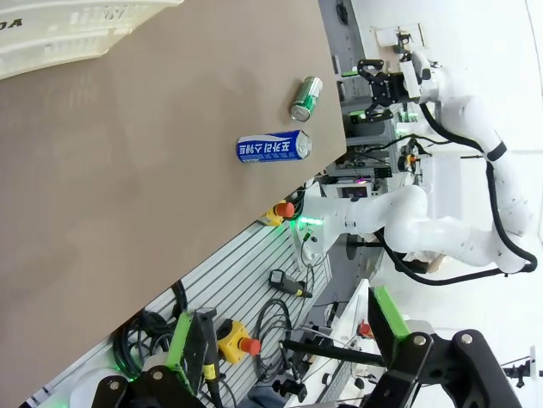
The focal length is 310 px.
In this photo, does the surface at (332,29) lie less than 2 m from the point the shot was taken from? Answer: No.
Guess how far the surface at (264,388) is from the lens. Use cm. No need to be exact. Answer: 82 cm.
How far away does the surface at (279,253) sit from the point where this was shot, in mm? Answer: 932 mm.
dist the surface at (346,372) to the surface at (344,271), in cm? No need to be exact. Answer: 237 cm.
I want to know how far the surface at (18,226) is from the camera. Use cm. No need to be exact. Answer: 26 cm.
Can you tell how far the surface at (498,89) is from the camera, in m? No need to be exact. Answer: 2.91 m.
